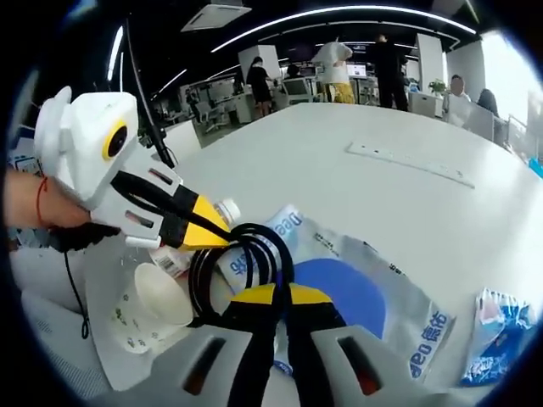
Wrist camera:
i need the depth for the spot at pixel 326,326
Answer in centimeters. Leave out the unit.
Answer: 6.1
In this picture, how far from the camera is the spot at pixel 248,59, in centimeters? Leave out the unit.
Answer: 392.2
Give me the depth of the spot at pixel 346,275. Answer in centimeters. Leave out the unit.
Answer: 13.9
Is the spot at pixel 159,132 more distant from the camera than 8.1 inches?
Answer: yes
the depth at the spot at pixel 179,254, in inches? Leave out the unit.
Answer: 6.3
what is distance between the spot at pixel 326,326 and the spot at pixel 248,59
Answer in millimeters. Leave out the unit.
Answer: 5915
